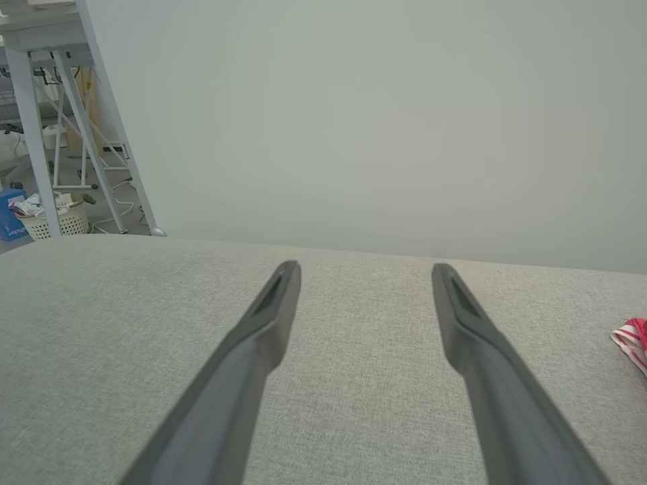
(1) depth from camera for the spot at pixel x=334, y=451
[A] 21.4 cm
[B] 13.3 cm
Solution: [A]
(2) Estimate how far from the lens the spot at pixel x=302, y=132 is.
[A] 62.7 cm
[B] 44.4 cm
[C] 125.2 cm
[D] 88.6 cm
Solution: [A]
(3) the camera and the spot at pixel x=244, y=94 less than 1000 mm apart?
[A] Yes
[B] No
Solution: [A]
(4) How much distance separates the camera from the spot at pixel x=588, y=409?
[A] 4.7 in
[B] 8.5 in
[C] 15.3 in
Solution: [B]
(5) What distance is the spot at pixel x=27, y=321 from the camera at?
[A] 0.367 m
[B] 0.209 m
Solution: [A]
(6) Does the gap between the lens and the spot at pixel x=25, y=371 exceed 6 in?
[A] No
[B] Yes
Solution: [B]
